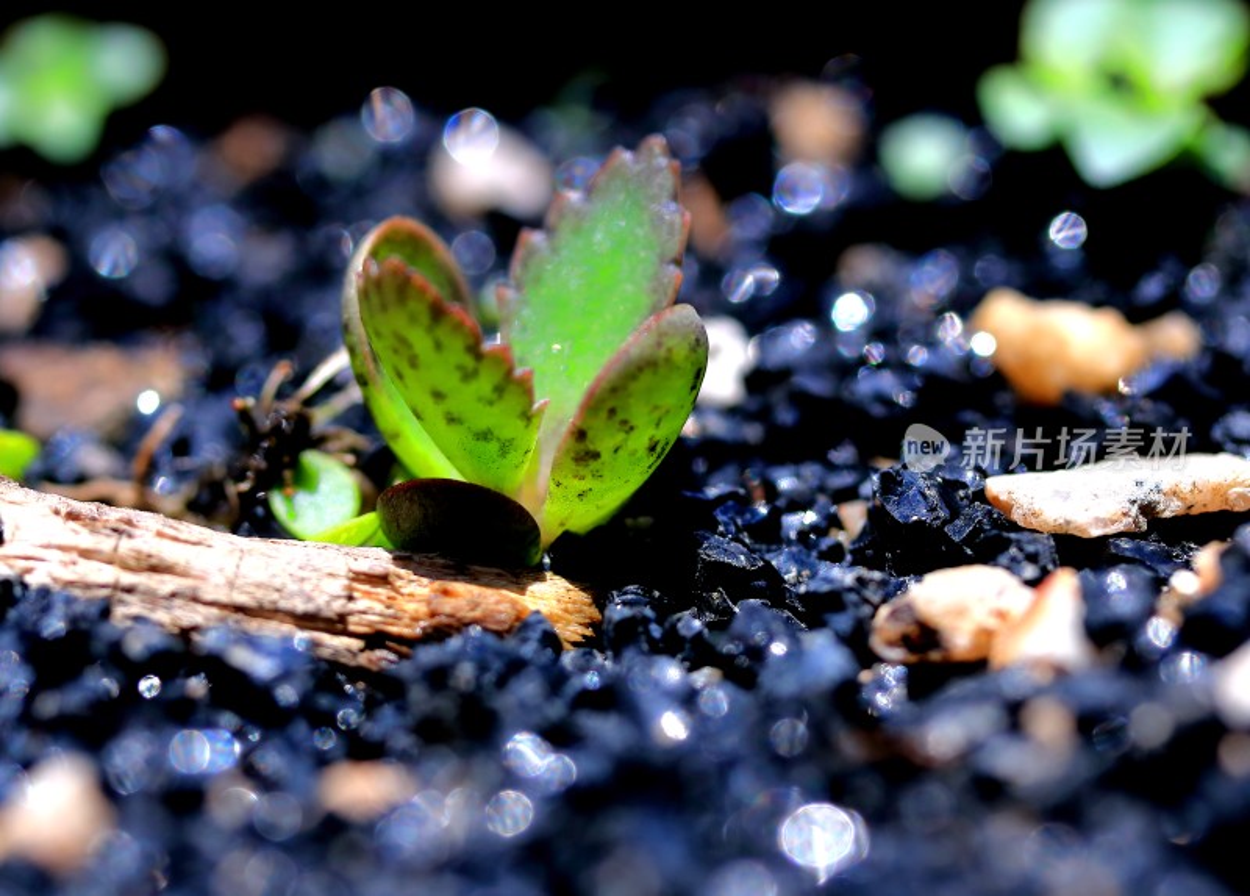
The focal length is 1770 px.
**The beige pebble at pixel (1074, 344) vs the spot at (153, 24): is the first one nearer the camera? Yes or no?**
Yes

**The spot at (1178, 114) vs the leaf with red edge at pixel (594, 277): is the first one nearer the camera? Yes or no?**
No

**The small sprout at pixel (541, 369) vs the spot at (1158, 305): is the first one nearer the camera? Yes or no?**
Yes

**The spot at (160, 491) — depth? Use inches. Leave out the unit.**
4.6

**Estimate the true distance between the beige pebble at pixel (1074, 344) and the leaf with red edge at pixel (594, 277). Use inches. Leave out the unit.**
1.4

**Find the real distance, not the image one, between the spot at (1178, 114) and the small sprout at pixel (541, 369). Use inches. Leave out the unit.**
2.2

